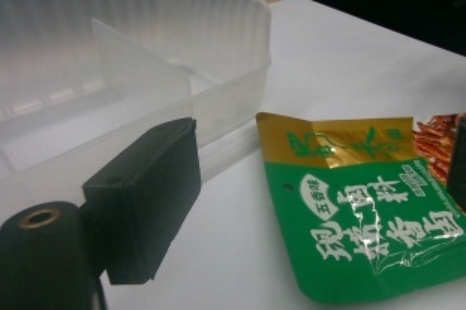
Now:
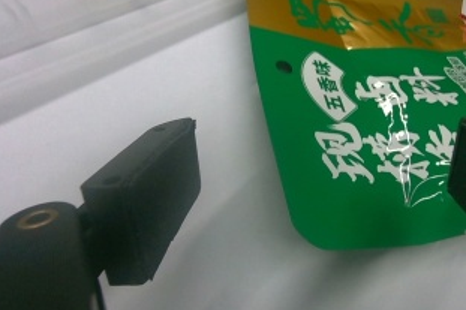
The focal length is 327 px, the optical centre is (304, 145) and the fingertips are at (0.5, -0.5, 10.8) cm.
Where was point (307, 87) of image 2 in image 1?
[304, 199]
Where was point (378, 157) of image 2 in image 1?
[354, 243]
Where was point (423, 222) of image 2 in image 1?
[386, 284]
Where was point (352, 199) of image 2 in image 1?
[338, 272]
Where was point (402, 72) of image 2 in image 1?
[369, 181]
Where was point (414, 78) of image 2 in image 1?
[377, 184]
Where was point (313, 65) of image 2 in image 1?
[307, 183]
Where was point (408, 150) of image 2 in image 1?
[374, 236]
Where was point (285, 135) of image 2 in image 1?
[291, 233]
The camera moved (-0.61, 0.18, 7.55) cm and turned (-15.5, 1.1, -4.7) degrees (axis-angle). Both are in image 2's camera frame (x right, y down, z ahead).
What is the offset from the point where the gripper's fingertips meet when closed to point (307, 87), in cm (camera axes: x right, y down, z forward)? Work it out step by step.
Same point in image 1: (304, 199)
Lens distortion: small
Without the rotation = (304, 199) rotated by (15.5, -1.1, 4.7) degrees = (297, 110)
Shift in y = 110 - 87 = 23 px
Pixels from centre = 110 - 145 = -35 px
Depth = (focal length * move down - pixels from centre * move ahead) / shift = (327 * 0.18 - (-35) * 7.55) / 23 = (58.86 - (-264.25)) / 23 = 323.11 / 23 = 14.0 cm
Right of the camera = (x - centre x) * depth / focal length = (307 - 304) * 14.0 / 327 = 0.1 cm
Down from the camera = (y - centre y) * depth / focal length = (87 - 145) * 14.0 / 327 = -2.5 cm
From the fingertips = (right, down, depth) - fingertips = (0.1, -2.5, 14.0) - (0.5, -0.5, 10.8) = (-0.4, -2.0, 3.2) cm
Between the fingers? no
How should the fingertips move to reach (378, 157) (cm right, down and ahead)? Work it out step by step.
Same point in image 1: (354, 243)
Lens distortion: small
Without the rotation = (354, 243) rotated by (15.5, -1.1, 4.7) degrees = (341, 155)
Shift in x = 341 - 378 = -37 px
Pixels from centre = 341 - 304 = 37 px
Depth = (focal length * move right - pixels from centre * move ahead) / shift = (327 * (-0.61) - 37 * 7.55) / (-37) = (-199.47 - 279.35) / (-37) = -478.82 / (-37) = 12.9 cm
Right of the camera = (x - centre x) * depth / focal length = (378 - 304) * 12.9 / 327 = 2.9 cm
Down from the camera = (y - centre y) * depth / focal length = (157 - 145) * 12.9 / 327 = 0.5 cm
From the fingertips = (right, down, depth) - fingertips = (2.9, 0.5, 12.9) - (0.5, -0.5, 10.8) = (2.4, 1.0, 2.1) cm
Between the fingers? no
